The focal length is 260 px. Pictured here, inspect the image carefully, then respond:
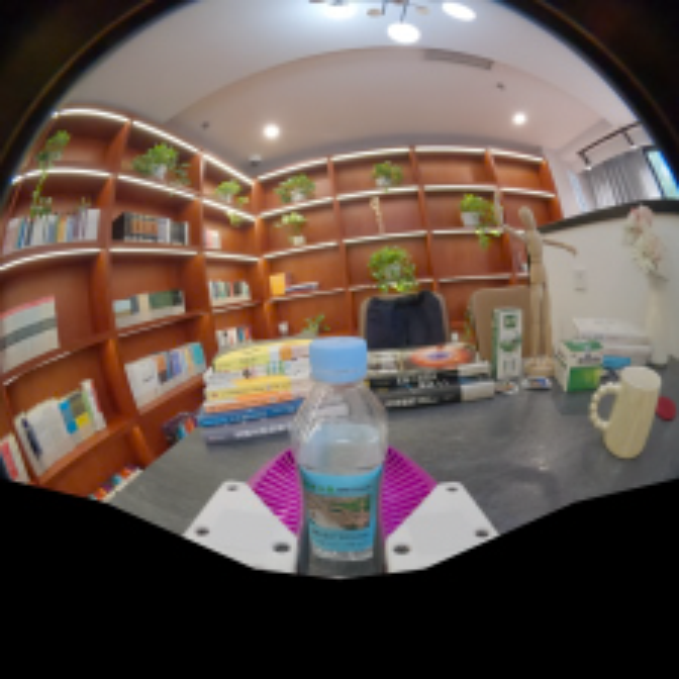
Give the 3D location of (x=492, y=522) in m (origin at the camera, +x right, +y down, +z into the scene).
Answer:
(0.127, 0.155, 0.150)

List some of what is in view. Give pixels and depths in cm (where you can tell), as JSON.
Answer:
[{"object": "water bottle", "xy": [344, 450]}, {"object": "table", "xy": [183, 471], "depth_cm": 26.6}, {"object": "cream jug", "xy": [628, 410]}]

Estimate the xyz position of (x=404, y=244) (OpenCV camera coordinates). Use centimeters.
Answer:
(58.0, -86.0, 227.2)

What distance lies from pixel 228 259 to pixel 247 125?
1205 millimetres

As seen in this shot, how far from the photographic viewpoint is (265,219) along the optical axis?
2.437m

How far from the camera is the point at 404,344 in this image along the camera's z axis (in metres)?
1.030

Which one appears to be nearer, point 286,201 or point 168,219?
point 168,219

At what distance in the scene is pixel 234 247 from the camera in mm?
2375

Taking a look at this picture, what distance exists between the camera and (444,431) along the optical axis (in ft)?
1.035

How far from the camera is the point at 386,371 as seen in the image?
1.502 ft

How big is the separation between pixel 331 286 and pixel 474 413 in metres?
2.271

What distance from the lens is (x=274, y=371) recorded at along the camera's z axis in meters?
0.433

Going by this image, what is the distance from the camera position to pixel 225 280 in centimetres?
223.4

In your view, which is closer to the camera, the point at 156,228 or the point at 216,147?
the point at 156,228

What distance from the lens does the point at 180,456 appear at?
0.985ft

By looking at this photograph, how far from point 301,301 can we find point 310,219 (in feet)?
2.694

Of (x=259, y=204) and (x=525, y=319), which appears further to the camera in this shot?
(x=259, y=204)

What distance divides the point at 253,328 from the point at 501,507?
2.698m
